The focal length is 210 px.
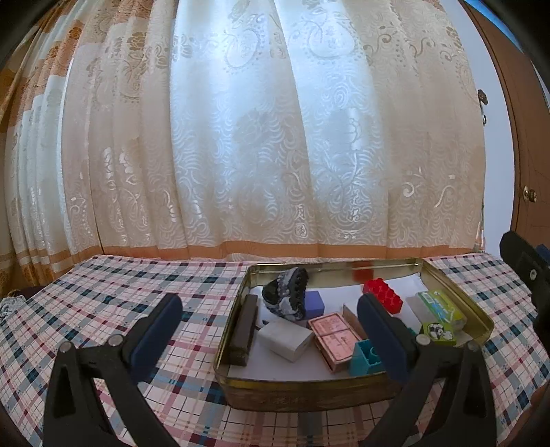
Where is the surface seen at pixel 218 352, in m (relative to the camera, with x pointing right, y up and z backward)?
(-0.042, -0.096, -0.150)

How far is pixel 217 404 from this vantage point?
0.456ft

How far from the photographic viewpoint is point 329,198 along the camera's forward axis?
1.278ft

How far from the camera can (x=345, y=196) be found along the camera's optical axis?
14.82 inches

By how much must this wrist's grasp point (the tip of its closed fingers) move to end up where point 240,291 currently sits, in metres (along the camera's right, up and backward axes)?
(-0.035, -0.033, -0.115)

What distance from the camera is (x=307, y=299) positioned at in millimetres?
262

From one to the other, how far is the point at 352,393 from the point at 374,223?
0.336 m

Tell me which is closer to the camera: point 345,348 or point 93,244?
point 345,348

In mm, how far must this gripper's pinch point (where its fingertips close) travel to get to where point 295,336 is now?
96

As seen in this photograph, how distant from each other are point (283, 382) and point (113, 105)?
615 mm

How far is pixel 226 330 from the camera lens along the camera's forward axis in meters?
0.184

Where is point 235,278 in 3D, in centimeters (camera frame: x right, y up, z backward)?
(-6.0, -7.8, -36.9)

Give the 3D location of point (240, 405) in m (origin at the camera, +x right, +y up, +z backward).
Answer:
(-0.024, -0.143, -0.133)

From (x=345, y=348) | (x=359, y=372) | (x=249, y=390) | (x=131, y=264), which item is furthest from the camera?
(x=131, y=264)

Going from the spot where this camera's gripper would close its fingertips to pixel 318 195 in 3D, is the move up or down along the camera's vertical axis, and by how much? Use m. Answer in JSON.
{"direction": "up", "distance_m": 0.112}

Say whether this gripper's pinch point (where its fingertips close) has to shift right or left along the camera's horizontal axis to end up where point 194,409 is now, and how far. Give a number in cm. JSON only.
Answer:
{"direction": "left", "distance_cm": 6.6}

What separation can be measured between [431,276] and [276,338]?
25.6 centimetres

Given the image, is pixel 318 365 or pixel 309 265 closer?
pixel 318 365

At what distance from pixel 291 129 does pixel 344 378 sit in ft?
1.170

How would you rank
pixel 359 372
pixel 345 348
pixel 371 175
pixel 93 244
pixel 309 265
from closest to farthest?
pixel 359 372
pixel 345 348
pixel 309 265
pixel 371 175
pixel 93 244

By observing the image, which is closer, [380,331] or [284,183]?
[380,331]

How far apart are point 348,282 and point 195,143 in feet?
1.214

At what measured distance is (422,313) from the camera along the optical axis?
20.7 cm

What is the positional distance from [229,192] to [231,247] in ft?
0.394

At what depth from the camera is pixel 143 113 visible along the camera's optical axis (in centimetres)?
33.6

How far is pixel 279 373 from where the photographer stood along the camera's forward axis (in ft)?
0.559

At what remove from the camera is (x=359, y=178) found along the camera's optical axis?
356 mm
